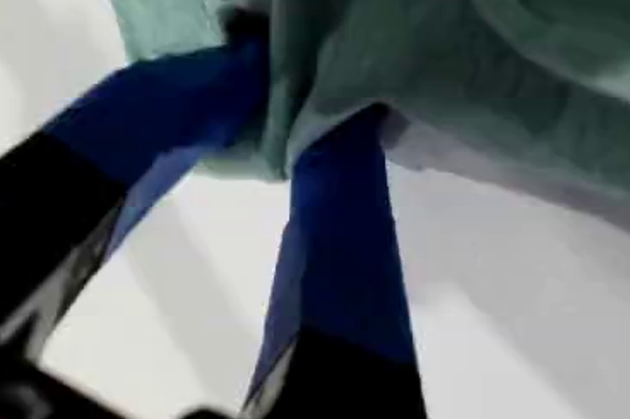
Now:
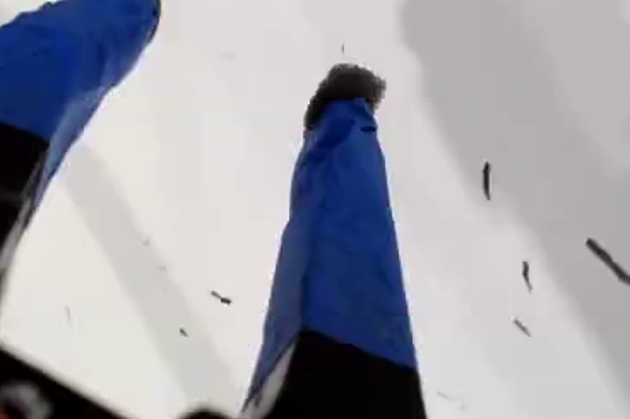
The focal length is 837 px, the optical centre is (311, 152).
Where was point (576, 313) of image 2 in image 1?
out of view
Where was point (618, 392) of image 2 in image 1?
out of view
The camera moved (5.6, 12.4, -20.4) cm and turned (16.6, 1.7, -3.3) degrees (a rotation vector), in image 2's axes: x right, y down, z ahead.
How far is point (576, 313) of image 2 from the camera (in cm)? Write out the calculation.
Match in image 1: out of view, so can't triangulate
Depth by eye ≈ 23.2 cm
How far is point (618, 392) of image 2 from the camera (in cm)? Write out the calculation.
Match in image 1: out of view, so can't triangulate
Depth by eye ≈ 22.9 cm
